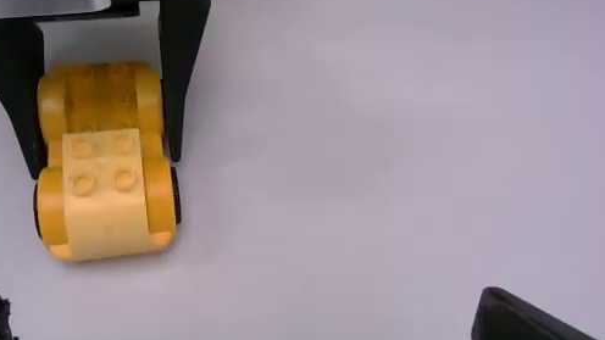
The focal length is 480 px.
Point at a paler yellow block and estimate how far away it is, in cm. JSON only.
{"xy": [106, 193], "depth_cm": 19.1}
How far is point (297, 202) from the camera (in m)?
0.241
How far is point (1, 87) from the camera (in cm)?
19.7
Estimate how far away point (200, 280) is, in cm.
21.7
